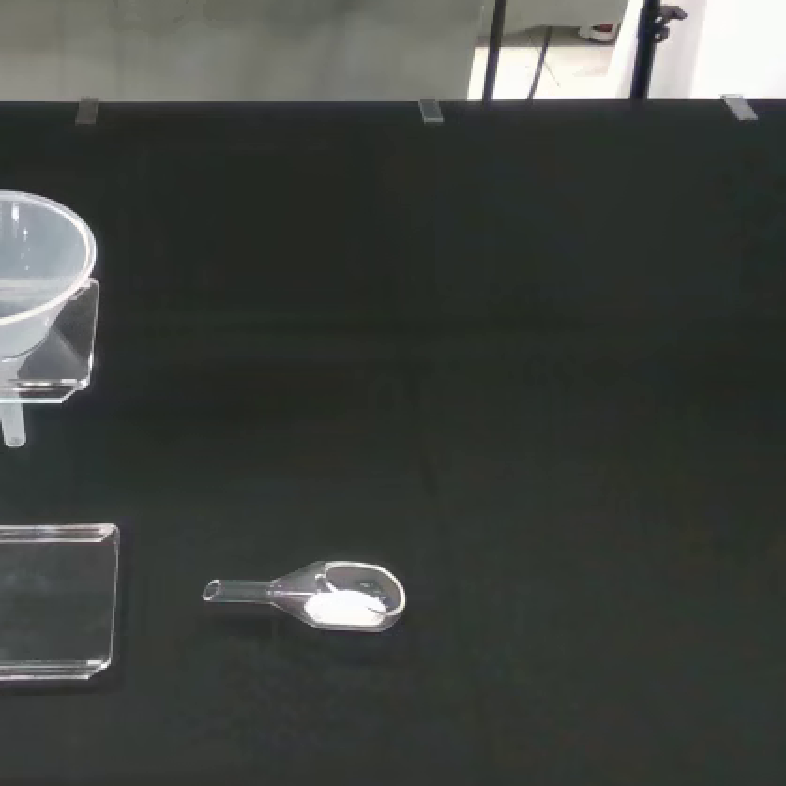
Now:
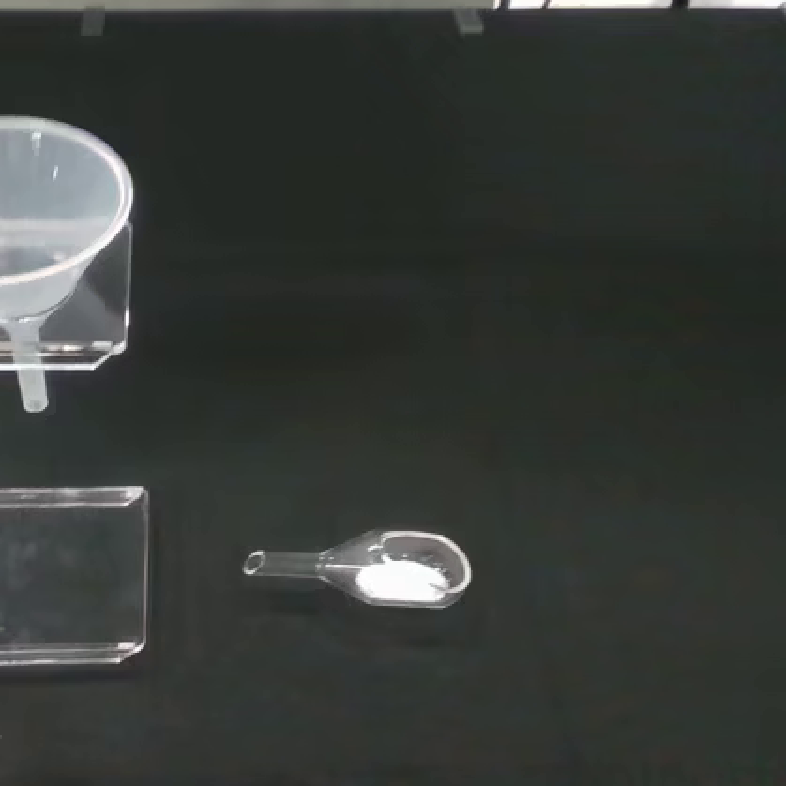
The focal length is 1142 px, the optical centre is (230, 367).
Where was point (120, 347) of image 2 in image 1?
[83, 384]
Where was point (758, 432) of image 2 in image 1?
[677, 480]
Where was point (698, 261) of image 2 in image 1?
[631, 328]
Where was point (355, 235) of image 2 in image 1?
[318, 303]
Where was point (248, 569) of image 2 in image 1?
[206, 596]
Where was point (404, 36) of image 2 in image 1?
[370, 126]
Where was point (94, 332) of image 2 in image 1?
[63, 372]
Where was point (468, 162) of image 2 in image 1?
[424, 238]
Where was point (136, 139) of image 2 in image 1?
[125, 219]
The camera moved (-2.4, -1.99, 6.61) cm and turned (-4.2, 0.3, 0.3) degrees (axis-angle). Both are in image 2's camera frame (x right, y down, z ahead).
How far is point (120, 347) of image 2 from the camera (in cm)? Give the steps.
Same point in image 1: (83, 384)
Lens distortion: small
With the camera's turn undone = (83, 384) rotated by (4.2, -0.3, -0.3) degrees = (77, 301)
Shift in y = 301 - 347 = -46 px
Pixels from centre = 301 - 367 = -66 px
Depth = (focal length × move down - pixels from centre × move ahead) / shift = (1142 × (-1.99) - (-66) × 6.61) / (-46) = (-2272.58 - (-436.26)) / (-46) = -1836.32 / (-46) = 39.9 cm
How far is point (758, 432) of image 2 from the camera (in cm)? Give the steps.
Same point in image 1: (677, 480)
Lens distortion: small
With the camera's turn undone = (677, 480) rotated by (4.2, -0.3, -0.3) degrees = (669, 393)
Shift in x = 669 - 758 = -89 px
Pixels from centre = 669 - 230 = 439 px
Depth = (focal length × move right - pixels from centre × move ahead) / shift = (1142 × (-2.4) - 439 × 6.61) / (-89) = (-2740.8 - 2901.79) / (-89) = -5642.59 / (-89) = 63.4 cm
